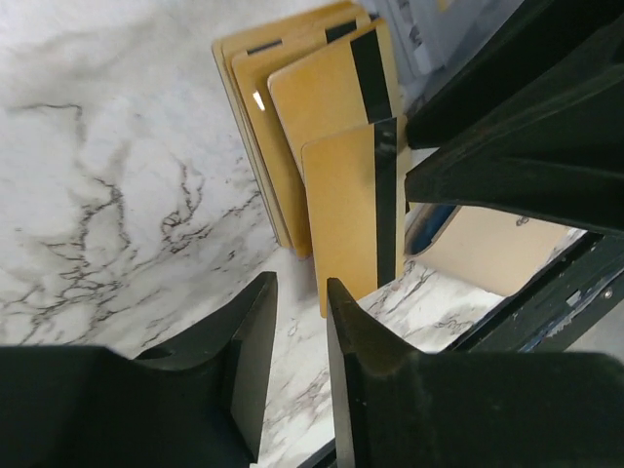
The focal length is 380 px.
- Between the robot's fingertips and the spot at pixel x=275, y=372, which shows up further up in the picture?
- In the picture, the robot's fingertips appear further up.
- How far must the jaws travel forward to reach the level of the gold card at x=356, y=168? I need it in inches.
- The gold card at x=356, y=168 is 1.6 in ahead.
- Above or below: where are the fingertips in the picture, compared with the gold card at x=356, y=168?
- In the picture, the fingertips are below the gold card at x=356, y=168.
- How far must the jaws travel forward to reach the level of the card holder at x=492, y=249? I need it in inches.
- The card holder at x=492, y=249 is 1.9 in ahead.
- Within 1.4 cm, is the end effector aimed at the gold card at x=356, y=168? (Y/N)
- N
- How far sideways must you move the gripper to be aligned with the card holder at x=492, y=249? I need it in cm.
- Probably 10.5 cm to the right.
